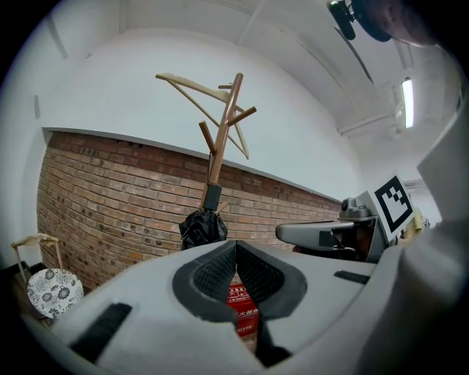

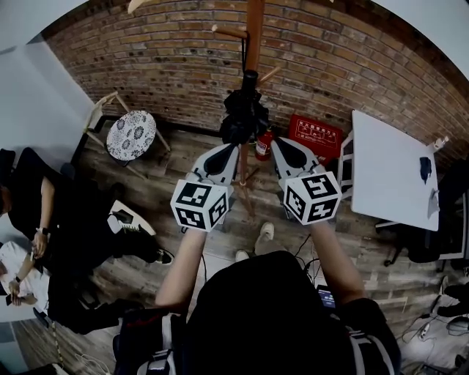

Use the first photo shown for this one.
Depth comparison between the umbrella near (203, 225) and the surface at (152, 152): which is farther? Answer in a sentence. My answer is the surface at (152, 152).
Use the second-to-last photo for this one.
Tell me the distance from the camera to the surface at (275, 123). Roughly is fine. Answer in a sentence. It's about 825 millimeters away.
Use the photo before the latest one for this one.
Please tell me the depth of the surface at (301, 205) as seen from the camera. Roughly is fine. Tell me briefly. 1038 millimeters or so.
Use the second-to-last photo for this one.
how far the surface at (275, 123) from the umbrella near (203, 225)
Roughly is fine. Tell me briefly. Estimated: 962 millimeters.
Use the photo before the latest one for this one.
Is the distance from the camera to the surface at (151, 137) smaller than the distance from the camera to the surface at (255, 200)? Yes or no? yes
